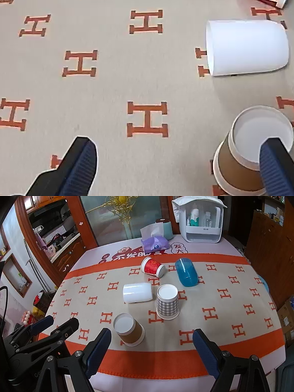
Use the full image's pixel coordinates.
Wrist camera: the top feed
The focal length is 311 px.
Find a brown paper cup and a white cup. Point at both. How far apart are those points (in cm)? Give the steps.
Brown paper cup: at (250, 161), depth ≈ 23.4 cm
White cup: at (248, 48), depth ≈ 34.5 cm
Difference across the image ≈ 9.6 cm
Depth difference = 34.5 - 23.4 = 11.1 cm
Distance = sqrt(difference across the image^2 + depth difference^2) = sqrt(9.6^2 + 11.1^2) = 14.7 cm
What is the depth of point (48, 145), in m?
0.33
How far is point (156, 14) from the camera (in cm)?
44.7
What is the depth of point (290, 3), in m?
0.46
